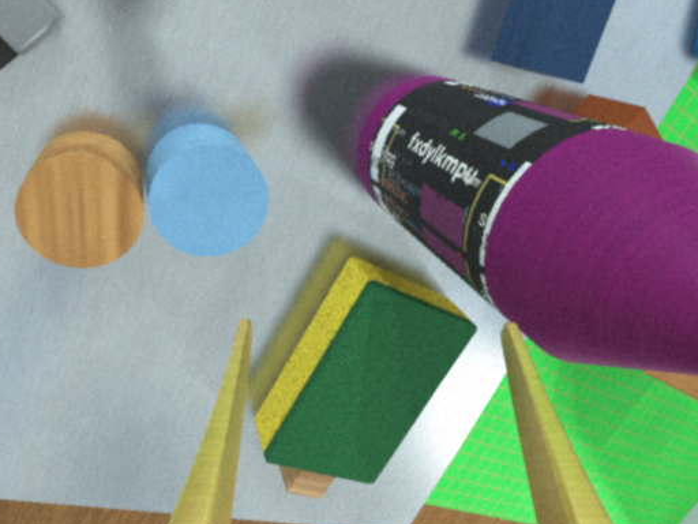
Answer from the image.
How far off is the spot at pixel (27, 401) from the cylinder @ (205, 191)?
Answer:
5.6 inches
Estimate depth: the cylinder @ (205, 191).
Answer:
8.2 inches
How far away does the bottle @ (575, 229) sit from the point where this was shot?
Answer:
5.6 inches
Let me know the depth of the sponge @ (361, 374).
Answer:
10.9 inches
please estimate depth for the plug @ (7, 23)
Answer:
7.2 inches
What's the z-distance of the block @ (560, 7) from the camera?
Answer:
9.2 inches
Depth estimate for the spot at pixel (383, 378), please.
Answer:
11.2 inches
